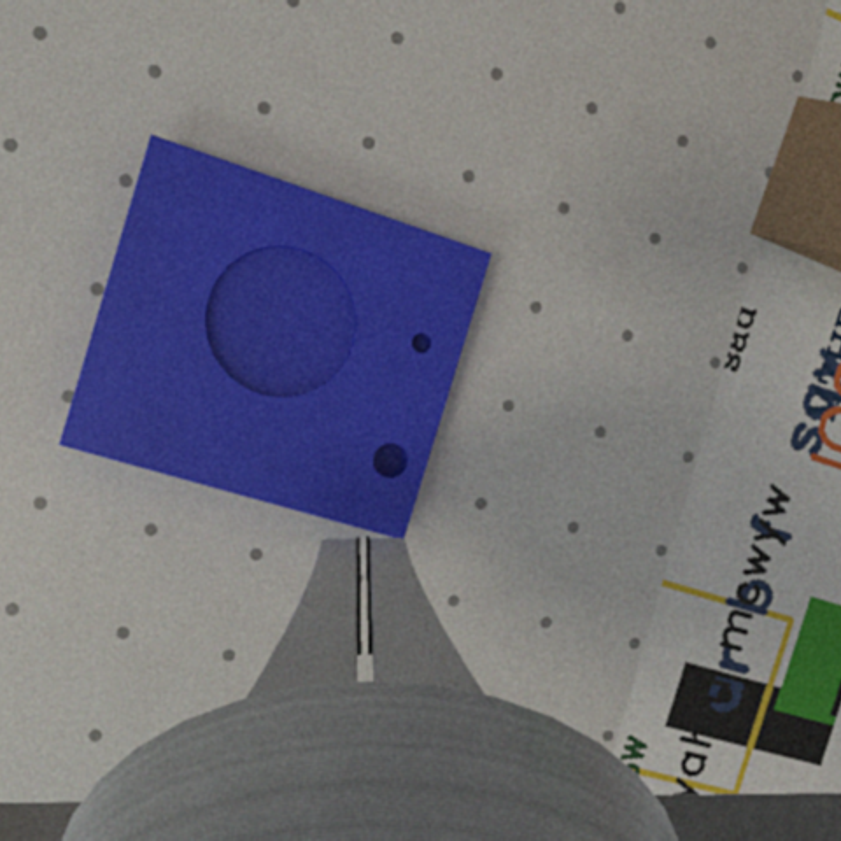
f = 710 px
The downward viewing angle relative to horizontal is 76 deg.
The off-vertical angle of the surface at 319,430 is 90 deg.
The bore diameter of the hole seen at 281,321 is 4 cm.
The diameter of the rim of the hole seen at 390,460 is 1 cm.
